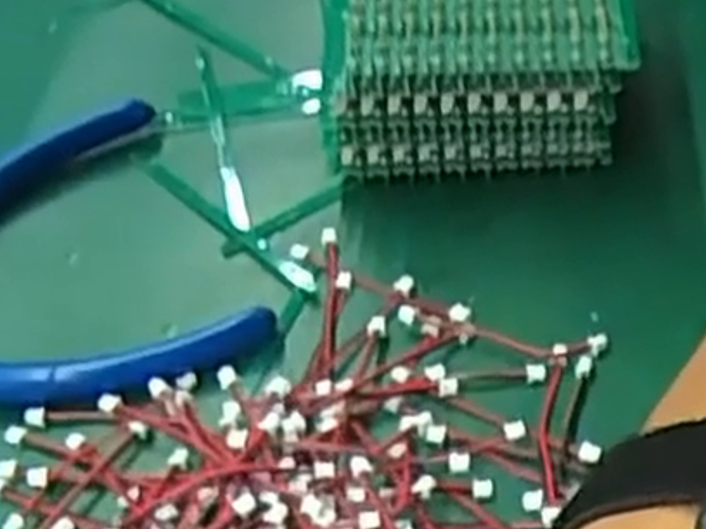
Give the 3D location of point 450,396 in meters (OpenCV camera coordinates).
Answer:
(0.025, 0.034, 0.325)

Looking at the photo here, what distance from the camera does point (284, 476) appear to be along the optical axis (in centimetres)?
30.7

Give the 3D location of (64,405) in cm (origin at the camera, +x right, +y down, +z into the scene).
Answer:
(-7.2, 3.5, 33.8)

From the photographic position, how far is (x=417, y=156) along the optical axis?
37.1cm

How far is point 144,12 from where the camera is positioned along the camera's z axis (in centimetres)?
46.7

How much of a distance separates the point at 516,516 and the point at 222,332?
9.3cm

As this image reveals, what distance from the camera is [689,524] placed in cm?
20.3

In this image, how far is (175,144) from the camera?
41.0 cm

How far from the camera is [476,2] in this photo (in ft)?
1.161

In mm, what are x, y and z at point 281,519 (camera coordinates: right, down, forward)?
(-16, 58, 298)

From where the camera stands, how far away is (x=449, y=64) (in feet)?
1.120

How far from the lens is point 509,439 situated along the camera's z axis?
31.0 centimetres

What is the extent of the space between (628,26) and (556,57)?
0.022 metres

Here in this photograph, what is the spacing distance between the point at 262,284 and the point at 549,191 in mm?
89

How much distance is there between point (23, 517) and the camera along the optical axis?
319 millimetres

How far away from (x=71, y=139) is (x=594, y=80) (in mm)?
165

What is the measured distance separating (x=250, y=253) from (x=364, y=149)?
44 mm

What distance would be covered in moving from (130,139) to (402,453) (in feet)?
0.513
